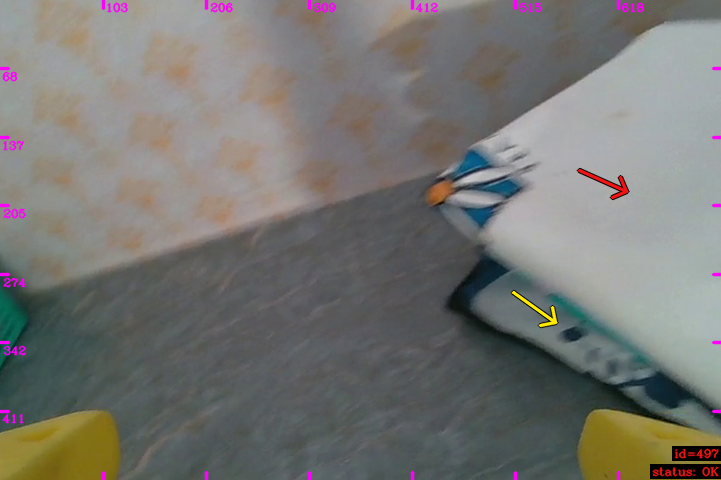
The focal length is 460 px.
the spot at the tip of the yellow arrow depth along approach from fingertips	0.183 m
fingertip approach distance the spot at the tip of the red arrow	0.157 m
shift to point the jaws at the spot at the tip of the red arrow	0.142 m to the right and 0.001 m up
